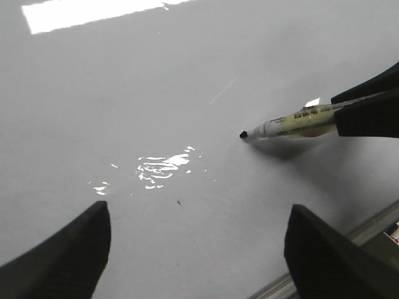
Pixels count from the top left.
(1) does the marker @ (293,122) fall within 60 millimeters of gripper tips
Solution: No
